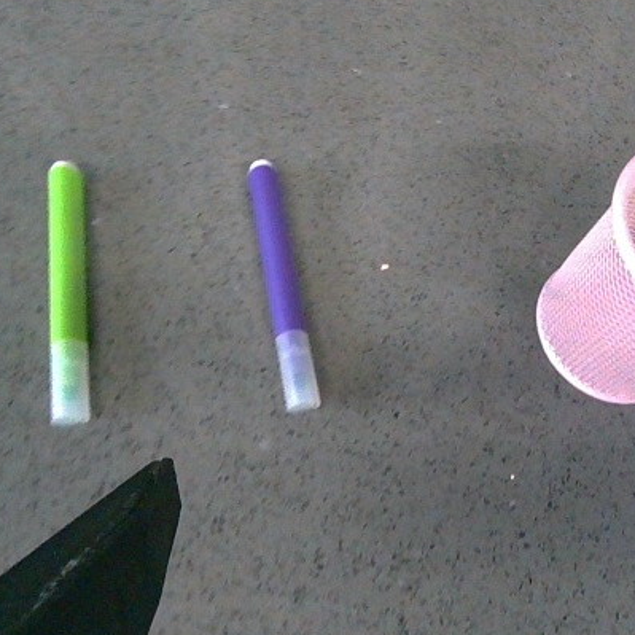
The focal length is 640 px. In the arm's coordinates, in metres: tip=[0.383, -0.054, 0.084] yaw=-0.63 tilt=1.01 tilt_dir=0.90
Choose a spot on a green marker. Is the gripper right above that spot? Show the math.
Green marker: pixel (69, 266)
Spot straight below the gripper: (352, 610)
Error right in the image: about -0.137 m
Error up in the image: about 0.144 m
Image right, in the arm's axes = (cos(yaw), sin(yaw)) = (cos(-0.63), sin(-0.63)) = (0.808, -0.589)
Image up, in the arm's axes = (-sin(yaw), cos(yaw)) = (0.589, 0.808)
Move = error right * image right + error up * image up = -0.137 * (0.808, -0.589) + 0.144 * (0.589, 0.808) = (-0.026, 0.197) m
Target = tip + move = (0.383, -0.054) + (-0.026, 0.197) = (0.357, 0.143) m
Distance to move = sqrt((-0.026)^2 + 0.197^2) = 0.199 m
Lined up (within 0.02 m)? 0.199 >= 0.02, so no
